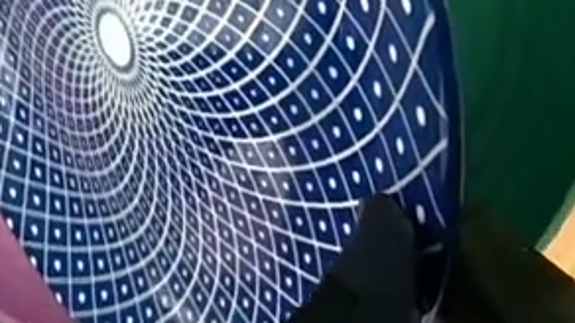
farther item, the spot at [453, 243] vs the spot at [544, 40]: spot at [544, 40]
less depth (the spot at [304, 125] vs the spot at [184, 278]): spot at [304, 125]
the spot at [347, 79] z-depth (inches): 4
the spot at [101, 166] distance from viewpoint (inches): 7
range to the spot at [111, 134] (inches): 7
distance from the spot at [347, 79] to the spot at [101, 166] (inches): 4
